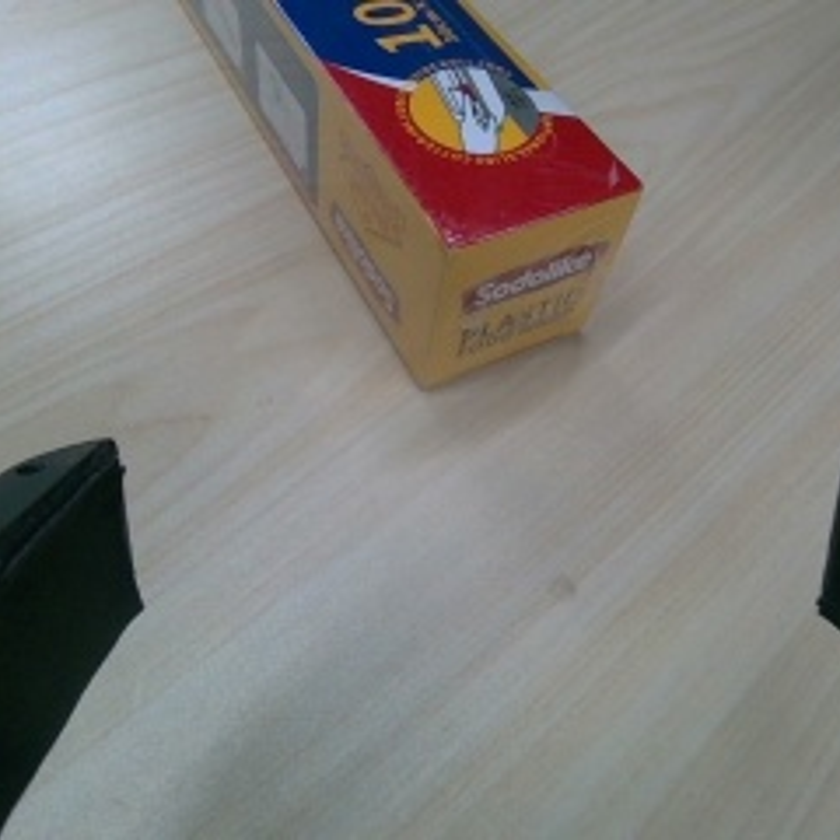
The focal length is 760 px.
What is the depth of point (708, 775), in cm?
15.7
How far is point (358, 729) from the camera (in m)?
0.154
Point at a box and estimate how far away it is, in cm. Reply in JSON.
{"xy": [432, 159], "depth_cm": 16.8}
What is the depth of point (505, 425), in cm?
19.7
